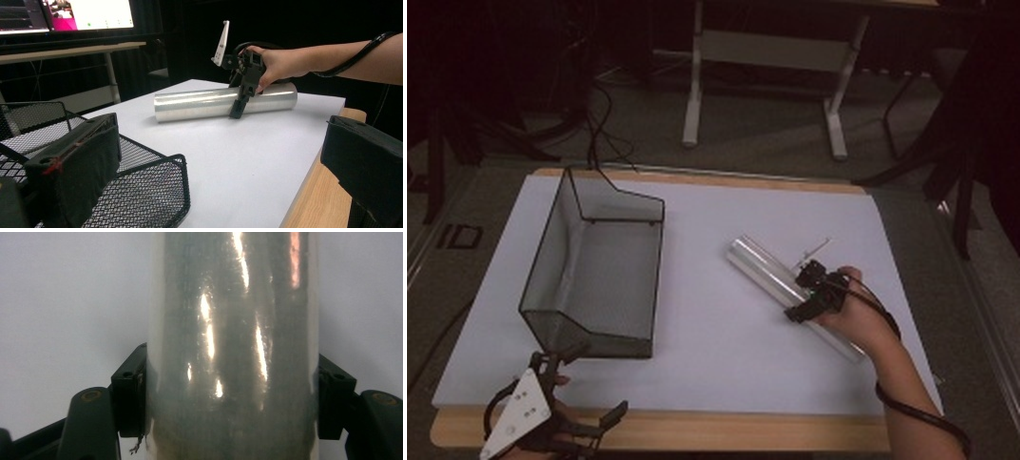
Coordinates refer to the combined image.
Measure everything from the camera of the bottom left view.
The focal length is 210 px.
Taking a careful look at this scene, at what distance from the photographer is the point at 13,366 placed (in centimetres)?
10.6

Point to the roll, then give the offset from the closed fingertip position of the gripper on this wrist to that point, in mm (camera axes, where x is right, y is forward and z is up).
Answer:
(233,327), offset (1, -52, 12)

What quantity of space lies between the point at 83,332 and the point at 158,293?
63 mm

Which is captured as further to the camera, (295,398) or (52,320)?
(52,320)

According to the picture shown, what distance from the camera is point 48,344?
107mm

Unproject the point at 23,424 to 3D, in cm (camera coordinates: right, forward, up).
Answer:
(-9.1, 10.5, -4.0)

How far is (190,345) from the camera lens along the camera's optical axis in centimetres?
6.2

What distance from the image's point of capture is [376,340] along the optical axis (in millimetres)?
117

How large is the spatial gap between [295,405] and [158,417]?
44mm

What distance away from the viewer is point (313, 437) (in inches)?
2.81

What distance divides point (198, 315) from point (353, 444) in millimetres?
66

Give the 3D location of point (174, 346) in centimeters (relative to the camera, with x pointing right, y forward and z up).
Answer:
(-0.8, 6.4, 0.0)

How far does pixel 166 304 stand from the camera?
0.065 metres

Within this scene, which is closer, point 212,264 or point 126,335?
point 212,264

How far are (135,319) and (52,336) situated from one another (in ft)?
0.144

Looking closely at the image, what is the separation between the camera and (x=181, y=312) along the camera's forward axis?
0.063 m

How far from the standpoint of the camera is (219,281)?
0.060 m
